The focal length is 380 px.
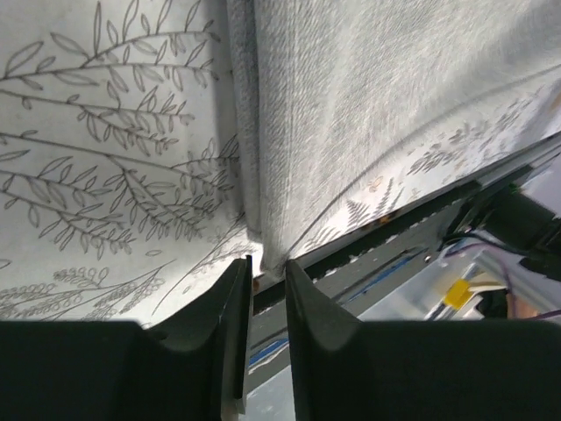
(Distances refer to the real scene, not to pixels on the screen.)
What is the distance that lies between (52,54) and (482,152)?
1.119 feet

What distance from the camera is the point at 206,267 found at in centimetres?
15.7

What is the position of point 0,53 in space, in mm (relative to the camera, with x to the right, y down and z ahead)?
(-51, -29, 68)

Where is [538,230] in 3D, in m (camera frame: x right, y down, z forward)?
(0.290, 0.022, 0.426)

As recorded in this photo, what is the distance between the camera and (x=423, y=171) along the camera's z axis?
0.854 ft

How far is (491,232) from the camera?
1.519 ft

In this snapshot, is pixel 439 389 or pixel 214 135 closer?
pixel 439 389

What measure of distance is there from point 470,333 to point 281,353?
0.924 feet

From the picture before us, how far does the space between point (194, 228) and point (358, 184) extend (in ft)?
0.328

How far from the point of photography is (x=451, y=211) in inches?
15.12

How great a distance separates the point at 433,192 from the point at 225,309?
10.57 inches

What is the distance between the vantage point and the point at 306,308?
0.090m

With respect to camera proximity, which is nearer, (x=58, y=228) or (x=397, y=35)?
(x=58, y=228)

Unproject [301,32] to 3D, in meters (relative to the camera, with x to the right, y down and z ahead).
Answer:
(0.006, -0.048, 0.102)

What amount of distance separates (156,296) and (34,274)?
0.168 ft

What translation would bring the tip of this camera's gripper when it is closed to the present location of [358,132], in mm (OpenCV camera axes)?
(39, -53, 11)

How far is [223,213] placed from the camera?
14.2cm

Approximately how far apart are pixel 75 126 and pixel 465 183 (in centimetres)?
37.7

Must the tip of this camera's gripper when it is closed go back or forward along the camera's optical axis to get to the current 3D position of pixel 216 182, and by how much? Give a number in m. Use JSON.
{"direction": "back", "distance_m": 0.020}

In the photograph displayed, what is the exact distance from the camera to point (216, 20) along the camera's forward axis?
0.303 feet

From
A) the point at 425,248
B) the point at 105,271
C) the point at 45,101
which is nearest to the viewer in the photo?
the point at 45,101

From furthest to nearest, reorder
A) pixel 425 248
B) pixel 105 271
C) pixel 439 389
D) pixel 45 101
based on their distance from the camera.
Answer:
pixel 425 248
pixel 105 271
pixel 45 101
pixel 439 389

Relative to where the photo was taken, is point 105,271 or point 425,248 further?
point 425,248

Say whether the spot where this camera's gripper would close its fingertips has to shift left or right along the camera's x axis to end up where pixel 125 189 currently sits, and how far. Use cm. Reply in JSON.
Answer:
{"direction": "left", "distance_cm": 3.8}

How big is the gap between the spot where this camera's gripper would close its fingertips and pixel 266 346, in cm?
13.7

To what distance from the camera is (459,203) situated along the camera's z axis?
38.4cm

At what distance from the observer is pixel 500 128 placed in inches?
12.60
